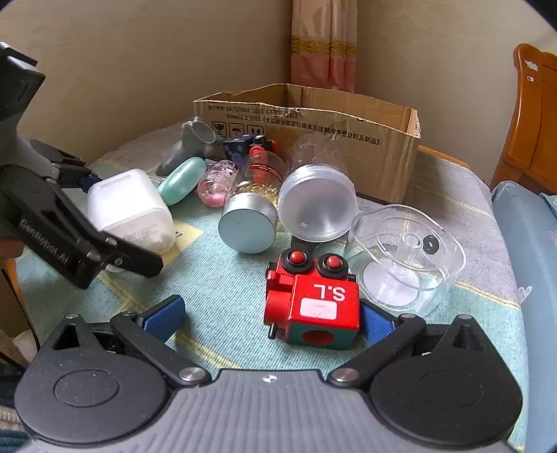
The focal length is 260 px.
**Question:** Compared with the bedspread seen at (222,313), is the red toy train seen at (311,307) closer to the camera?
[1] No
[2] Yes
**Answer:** 2

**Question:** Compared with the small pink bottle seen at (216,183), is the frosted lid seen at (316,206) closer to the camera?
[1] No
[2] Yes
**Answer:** 2

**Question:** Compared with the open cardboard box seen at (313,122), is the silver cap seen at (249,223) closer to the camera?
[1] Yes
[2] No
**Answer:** 1

